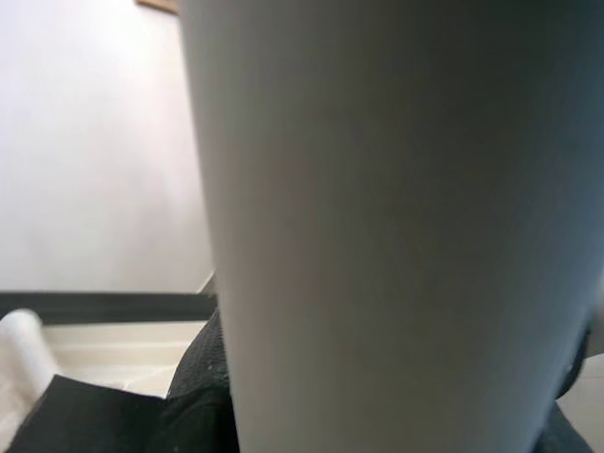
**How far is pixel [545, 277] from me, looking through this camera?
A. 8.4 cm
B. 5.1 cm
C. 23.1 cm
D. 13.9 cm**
B.

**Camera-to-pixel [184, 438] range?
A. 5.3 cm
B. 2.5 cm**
A.

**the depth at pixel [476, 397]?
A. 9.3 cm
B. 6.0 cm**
B.

